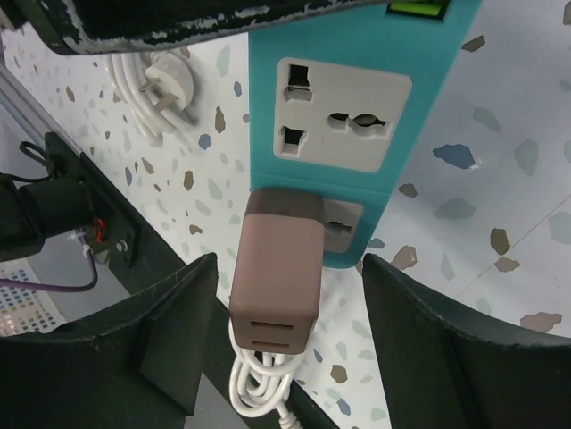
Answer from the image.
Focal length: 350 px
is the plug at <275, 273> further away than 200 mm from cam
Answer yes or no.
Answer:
No
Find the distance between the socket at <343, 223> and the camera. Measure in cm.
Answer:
12.3 cm
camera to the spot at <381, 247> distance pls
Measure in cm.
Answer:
21.4 cm
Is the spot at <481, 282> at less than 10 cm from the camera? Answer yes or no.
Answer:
No
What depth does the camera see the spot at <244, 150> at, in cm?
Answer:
25.6 cm
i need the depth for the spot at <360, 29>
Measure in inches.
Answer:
2.9 in
